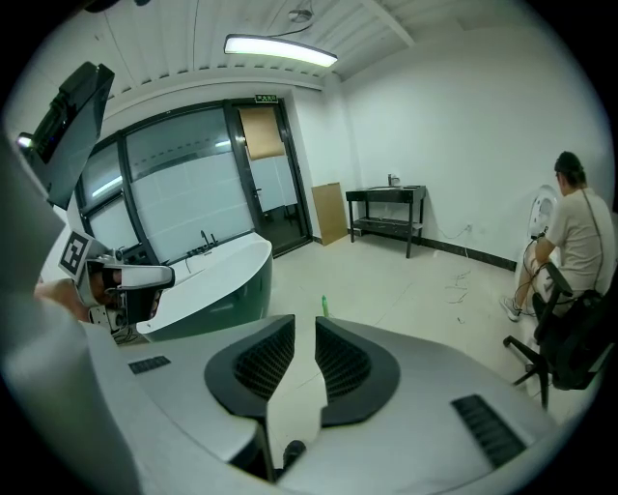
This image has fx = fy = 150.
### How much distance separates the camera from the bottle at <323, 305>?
106.8 centimetres from the camera.

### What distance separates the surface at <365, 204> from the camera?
235.7 centimetres, roughly.

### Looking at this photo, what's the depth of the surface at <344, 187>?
237.2 centimetres from the camera.

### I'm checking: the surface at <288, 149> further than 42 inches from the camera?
Yes.

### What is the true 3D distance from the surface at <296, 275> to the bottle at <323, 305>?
Looks like 80.2 centimetres.

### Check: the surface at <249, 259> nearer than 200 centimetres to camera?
Yes.

